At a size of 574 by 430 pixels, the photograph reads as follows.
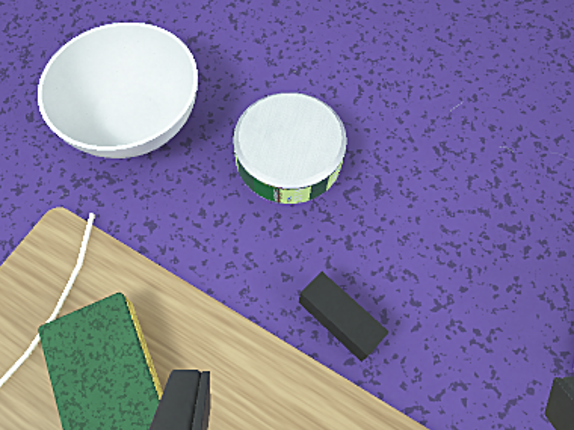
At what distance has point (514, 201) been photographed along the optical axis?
39.0 cm

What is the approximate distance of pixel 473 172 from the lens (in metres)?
0.40

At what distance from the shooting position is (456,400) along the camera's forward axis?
13.00 inches

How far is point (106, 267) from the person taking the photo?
1.162 ft

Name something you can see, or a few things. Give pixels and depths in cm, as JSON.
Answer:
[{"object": "sponge", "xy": [100, 377], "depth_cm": 29.8}, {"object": "block", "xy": [342, 316], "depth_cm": 32.3}, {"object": "can", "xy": [289, 147], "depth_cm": 36.3}, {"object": "bowl", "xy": [118, 89], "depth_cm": 41.6}]

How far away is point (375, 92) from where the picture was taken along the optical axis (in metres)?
0.43

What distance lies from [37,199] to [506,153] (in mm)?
376

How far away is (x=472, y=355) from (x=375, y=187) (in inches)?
5.37

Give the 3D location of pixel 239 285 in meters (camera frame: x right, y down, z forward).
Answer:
(-0.035, 0.051, 0.355)

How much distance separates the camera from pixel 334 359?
0.34 metres

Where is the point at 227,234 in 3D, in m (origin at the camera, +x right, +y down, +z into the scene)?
(-0.045, 0.015, 0.371)

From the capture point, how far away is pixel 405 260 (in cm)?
36.7

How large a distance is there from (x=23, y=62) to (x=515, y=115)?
0.43 metres

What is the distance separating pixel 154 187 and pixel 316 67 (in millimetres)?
179

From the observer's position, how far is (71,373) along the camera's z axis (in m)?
0.30
